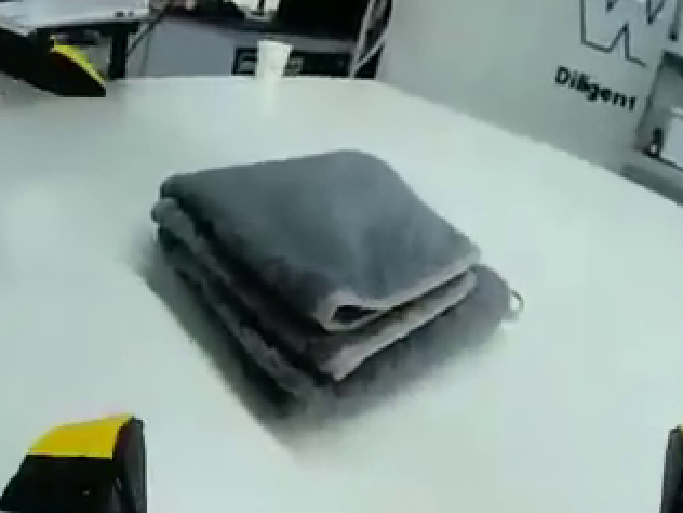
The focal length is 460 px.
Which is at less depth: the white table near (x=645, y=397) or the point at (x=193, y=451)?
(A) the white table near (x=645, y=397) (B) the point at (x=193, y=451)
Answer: B
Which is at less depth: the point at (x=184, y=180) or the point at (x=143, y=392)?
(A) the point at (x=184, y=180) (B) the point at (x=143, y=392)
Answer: B
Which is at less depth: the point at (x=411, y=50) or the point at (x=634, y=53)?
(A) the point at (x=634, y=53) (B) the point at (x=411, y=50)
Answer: A
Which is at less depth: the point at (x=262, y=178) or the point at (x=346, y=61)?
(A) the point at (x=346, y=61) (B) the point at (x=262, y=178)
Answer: B
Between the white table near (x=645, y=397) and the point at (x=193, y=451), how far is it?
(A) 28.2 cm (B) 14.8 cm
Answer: A
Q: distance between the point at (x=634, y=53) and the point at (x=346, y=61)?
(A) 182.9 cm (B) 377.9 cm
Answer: A
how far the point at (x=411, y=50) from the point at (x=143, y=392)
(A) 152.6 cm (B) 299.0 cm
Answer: B
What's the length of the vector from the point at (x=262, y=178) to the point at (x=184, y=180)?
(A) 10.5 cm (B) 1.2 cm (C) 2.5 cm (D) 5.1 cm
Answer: D
